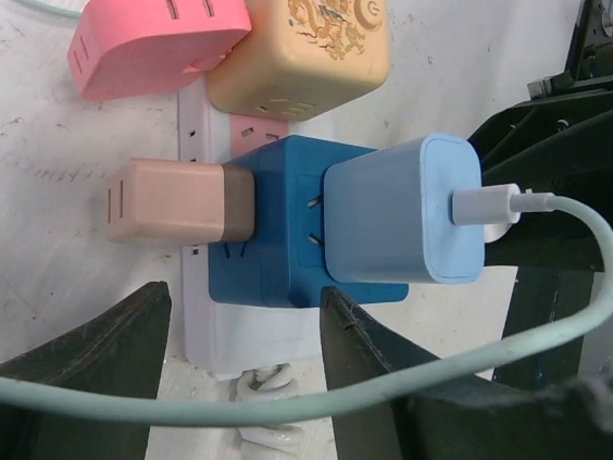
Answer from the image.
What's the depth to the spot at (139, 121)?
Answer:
21.6 cm.
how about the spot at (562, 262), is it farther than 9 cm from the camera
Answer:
Yes.
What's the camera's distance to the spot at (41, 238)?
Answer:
18.4 cm.
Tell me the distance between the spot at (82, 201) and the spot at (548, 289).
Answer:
41.6 cm.
